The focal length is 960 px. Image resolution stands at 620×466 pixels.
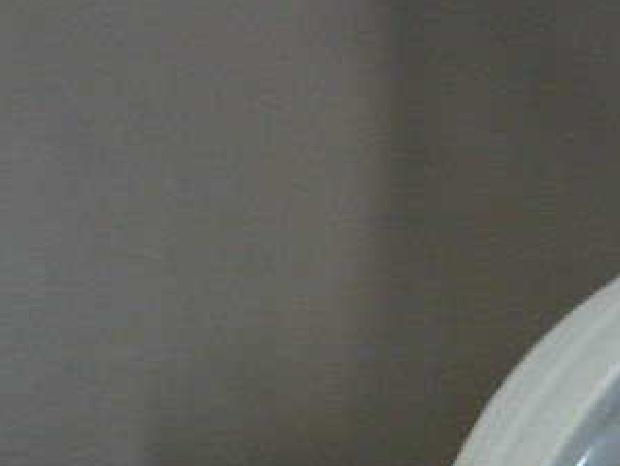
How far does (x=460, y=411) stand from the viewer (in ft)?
0.60

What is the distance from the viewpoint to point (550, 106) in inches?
7.25

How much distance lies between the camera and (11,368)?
0.556ft

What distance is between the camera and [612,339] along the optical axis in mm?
140

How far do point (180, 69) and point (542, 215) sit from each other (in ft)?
0.24

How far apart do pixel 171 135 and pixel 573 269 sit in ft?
0.27

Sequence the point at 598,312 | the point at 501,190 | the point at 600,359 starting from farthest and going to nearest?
the point at 501,190
the point at 598,312
the point at 600,359

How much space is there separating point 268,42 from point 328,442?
7.5 centimetres

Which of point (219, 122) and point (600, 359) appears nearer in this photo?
point (600, 359)

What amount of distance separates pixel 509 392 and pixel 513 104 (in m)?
0.06

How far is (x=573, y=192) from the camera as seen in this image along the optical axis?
0.19 m

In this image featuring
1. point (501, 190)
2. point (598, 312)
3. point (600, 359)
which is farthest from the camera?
point (501, 190)

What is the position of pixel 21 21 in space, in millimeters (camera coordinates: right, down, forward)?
(-48, -35, 167)

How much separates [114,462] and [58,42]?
74mm

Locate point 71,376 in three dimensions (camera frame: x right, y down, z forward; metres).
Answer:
(-0.042, 0.026, 0.171)

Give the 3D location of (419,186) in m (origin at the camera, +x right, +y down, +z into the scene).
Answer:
(0.021, -0.009, 0.181)

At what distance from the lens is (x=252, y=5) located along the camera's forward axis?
0.569 ft

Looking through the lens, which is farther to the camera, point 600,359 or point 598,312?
point 598,312

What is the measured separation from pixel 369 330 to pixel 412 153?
34mm

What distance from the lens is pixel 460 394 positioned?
184 millimetres

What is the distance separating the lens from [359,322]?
18.0 cm

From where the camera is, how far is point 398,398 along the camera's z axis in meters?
0.18

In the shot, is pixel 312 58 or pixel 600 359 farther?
pixel 312 58
